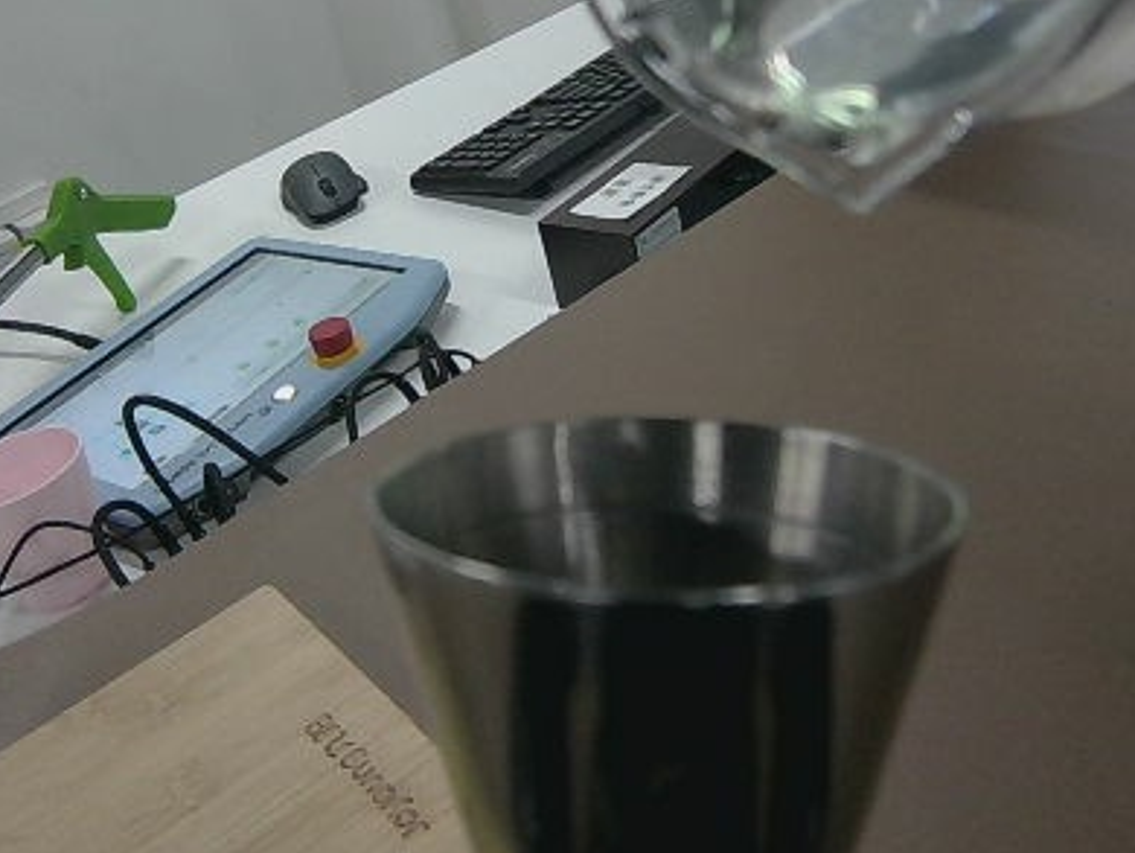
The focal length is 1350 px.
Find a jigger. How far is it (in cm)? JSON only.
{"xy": [664, 697], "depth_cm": 9.4}
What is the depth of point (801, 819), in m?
0.102
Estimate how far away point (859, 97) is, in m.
0.135
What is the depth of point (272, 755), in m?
0.458
